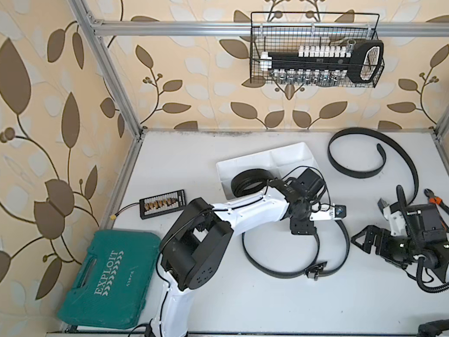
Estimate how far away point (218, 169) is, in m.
1.018
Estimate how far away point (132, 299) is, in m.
0.816
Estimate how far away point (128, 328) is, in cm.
78.8
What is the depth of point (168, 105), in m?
1.172
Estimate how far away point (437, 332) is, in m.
0.652
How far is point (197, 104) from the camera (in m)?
1.175
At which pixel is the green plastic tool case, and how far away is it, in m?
(115, 296), 0.803 m
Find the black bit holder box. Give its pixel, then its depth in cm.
(173, 202), 101.5 cm
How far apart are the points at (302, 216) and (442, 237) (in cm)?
30.5
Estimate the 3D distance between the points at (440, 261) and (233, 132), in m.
0.842
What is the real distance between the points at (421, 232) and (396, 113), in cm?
66.3
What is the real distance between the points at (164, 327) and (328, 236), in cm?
53.1
